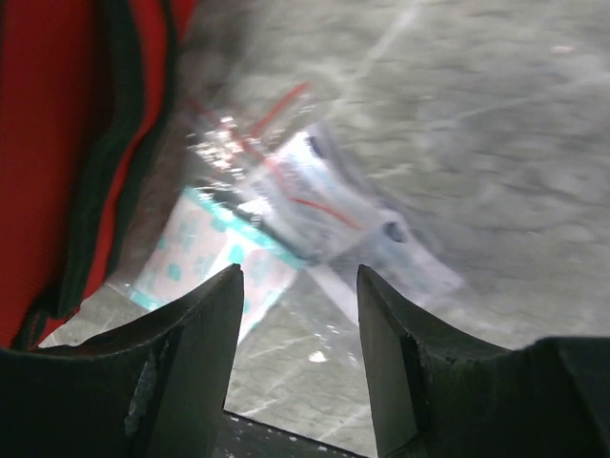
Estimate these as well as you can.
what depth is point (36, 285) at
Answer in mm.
Estimated at 129 millimetres.

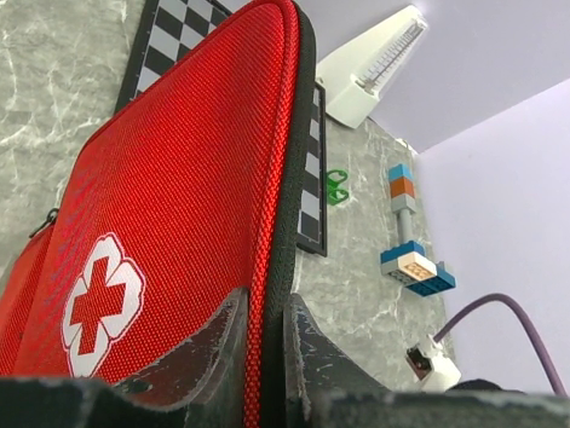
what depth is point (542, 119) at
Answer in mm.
Estimated at 882 millimetres.

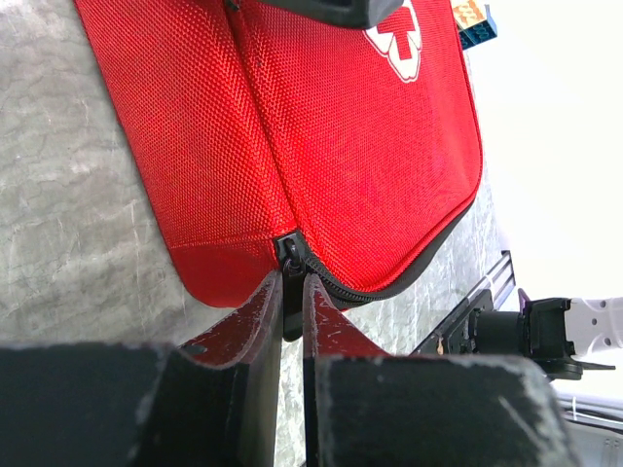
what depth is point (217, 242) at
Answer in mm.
Estimated at 161 millimetres.

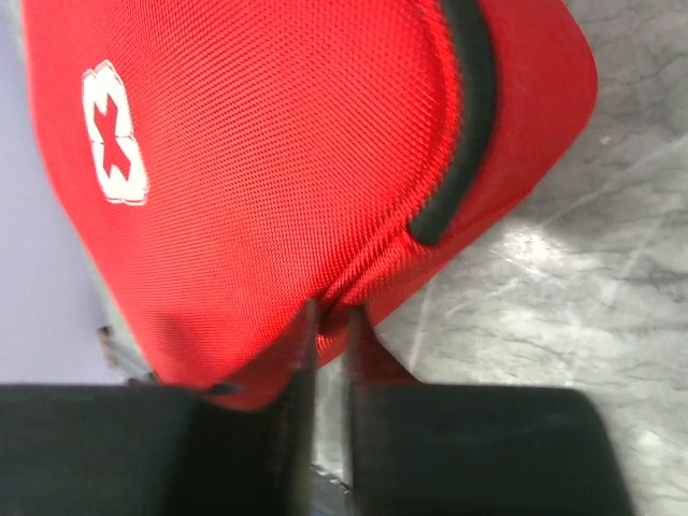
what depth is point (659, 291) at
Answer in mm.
Estimated at 151 millimetres.

